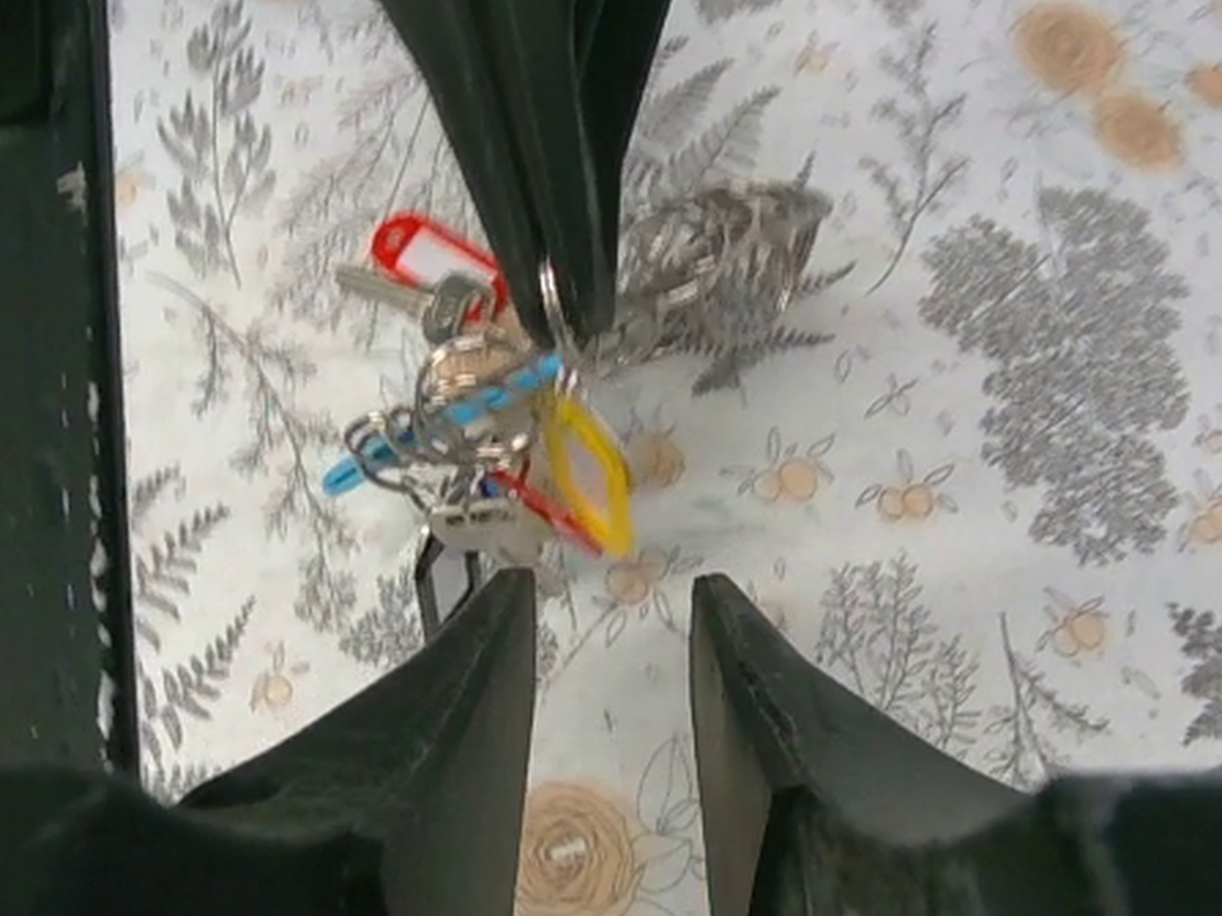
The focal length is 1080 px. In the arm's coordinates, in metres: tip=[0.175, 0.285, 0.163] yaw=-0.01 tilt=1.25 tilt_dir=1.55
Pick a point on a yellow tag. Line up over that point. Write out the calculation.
Yellow tag: at (591, 474)
Going straight down, the gripper lands at: (594, 739)
Error right in the image ≈ -0.002 m
Error up in the image ≈ 0.036 m
Image right, in the arm's axes = (cos(yaw), sin(yaw)) = (cos(-0.01), sin(-0.01)) = (1.000, -0.010)
Image up, in the arm's axes = (-sin(yaw), cos(yaw)) = (0.010, 1.000)
Move = error right × image right + error up × image up = -0.002 × (1.000, -0.010) + 0.036 × (0.010, 1.000) = (-0.002, 0.036) m
New position = tip + move = (0.175, 0.285) + (-0.002, 0.036) = (0.173, 0.321) m
Distance to move = √((-0.002)² + 0.036²) = 0.036 m
Lined up already (within 0.02 m)? 0.036 ≥ 0.02, so no
